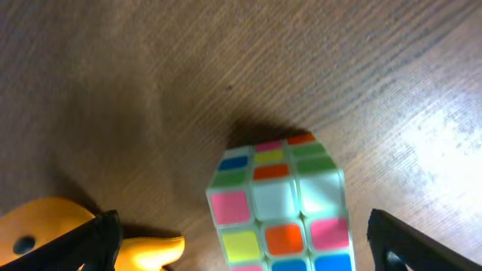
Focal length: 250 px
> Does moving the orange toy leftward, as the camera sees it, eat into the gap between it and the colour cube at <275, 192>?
No
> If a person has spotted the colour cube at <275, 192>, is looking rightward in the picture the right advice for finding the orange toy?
No
